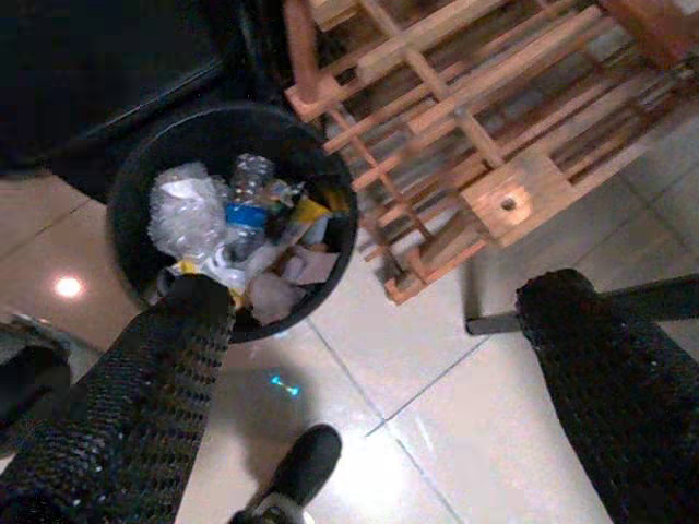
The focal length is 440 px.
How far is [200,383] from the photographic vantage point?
0.255 feet

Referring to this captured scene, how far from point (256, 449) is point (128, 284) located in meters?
0.33

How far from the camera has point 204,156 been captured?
20.28 inches

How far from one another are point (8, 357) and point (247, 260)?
27.2cm

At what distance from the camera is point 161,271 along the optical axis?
19.56 inches

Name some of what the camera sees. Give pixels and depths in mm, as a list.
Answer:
- bin (132, 186): 455 mm
- black shoe (307, 471): 578 mm

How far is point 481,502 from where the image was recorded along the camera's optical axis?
617mm

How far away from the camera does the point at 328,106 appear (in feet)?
1.41

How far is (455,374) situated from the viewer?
0.65 m

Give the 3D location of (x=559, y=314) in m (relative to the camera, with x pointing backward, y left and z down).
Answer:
(-0.086, -0.041, 0.012)

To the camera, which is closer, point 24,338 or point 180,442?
point 180,442

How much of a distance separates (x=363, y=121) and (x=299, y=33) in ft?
0.31

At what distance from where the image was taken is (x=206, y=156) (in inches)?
20.32

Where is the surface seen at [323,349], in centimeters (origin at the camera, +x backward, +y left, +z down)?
(-64.5, 3.8, 13.8)

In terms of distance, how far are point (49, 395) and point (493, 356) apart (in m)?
0.55

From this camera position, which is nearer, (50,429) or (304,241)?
(50,429)

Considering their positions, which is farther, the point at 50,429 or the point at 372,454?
the point at 372,454

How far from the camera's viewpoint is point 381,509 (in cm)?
60.6
